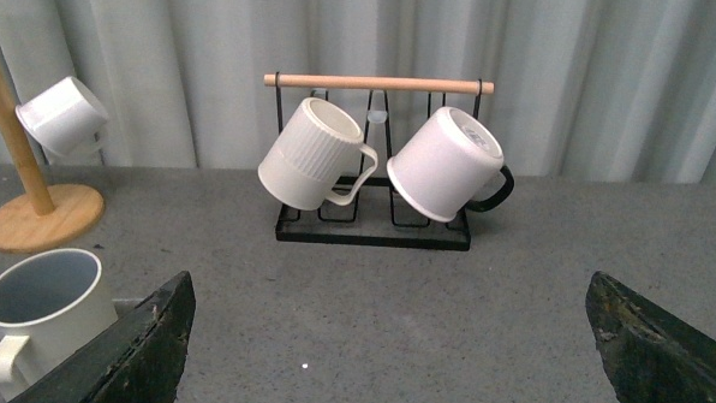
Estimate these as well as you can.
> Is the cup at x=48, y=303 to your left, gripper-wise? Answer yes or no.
yes
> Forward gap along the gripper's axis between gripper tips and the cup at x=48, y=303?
213 millimeters forward.
